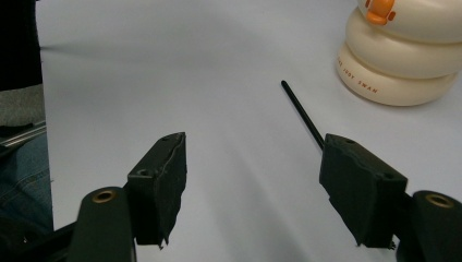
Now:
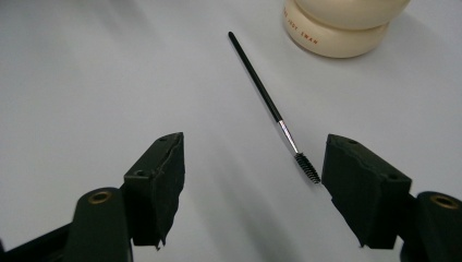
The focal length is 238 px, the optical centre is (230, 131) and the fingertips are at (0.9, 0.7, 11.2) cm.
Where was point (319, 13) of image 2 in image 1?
[377, 62]
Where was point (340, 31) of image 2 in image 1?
[400, 79]
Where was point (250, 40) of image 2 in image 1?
[303, 89]
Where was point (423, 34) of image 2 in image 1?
out of view
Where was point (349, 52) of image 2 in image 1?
[410, 100]
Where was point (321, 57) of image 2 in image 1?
[381, 105]
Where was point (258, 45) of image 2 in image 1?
[312, 93]
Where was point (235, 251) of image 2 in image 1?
out of view
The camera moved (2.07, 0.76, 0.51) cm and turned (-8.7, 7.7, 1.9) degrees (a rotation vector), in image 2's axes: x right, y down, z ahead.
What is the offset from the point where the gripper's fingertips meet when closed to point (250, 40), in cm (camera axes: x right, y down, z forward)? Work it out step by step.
Same point in image 1: (303, 89)
Lens distortion: small
Without the rotation = (303, 89) rotated by (8.7, -7.7, -1.9) degrees = (269, 50)
Disparity in x = 269 - 250 = 19 px
Pixels from centre = 269 - 230 = 39 px
Depth = (focal length * move right - pixels from centre * move ahead) / disparity = (238 * 2.07 - 39 * 0.51) / 19 = (492.66 - 19.89) / 19 = 472.77 / 19 = 24.9 cm
Right of the camera = (x - centre x) * depth / focal length = (250 - 230) * 24.9 / 238 = 2.1 cm
Down from the camera = (y - centre y) * depth / focal length = (40 - 131) * 24.9 / 238 = -9.5 cm
Offset = (right, down, depth) - fingertips = (2.1, -9.5, 24.9) - (0.9, 0.7, 11.2) = (1.2, -10.2, 13.7) cm
Is that point where the fingertips would close? no
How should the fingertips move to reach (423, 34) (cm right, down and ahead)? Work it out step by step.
Same point in image 1: out of view, so can't triangulate
Depth by eye: about 25.0 cm
Right of the camera: about 20.5 cm
Down from the camera: about -10.3 cm
Offset = (right, down, depth) - fingertips = (20.5, -10.3, 25.0) - (0.9, 0.7, 11.2) = (19.6, -11.0, 13.8) cm
Is that point where the fingertips would close? no
